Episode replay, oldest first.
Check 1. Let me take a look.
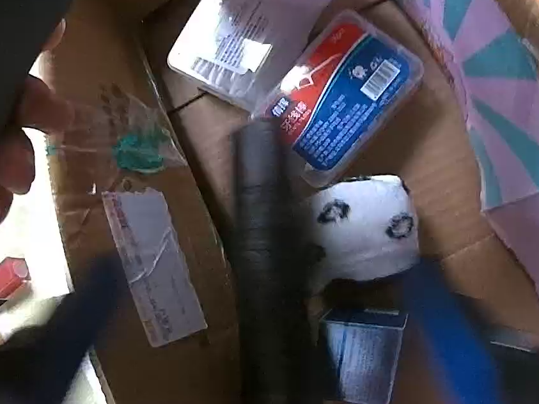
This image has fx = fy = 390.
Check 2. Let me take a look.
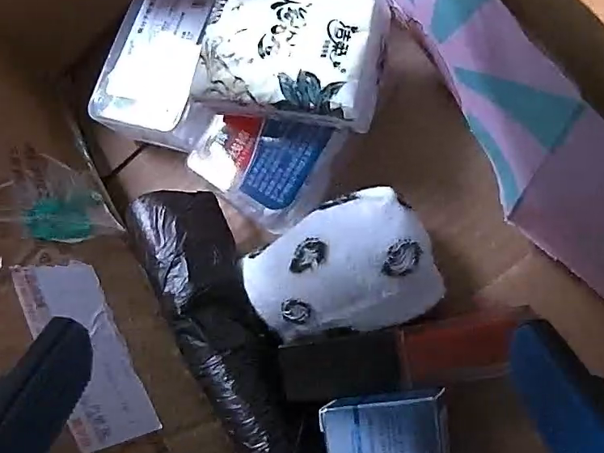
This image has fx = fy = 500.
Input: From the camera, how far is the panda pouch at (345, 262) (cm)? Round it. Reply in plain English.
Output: It's roughly 15 cm from the lens.
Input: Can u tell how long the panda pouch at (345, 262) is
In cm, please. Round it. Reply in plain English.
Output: around 6 cm
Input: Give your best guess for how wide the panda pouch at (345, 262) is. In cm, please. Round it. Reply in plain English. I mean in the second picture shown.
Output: 4 cm, roughly.
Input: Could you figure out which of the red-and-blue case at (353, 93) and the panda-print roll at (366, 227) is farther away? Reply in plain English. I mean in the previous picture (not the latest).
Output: It's the red-and-blue case.
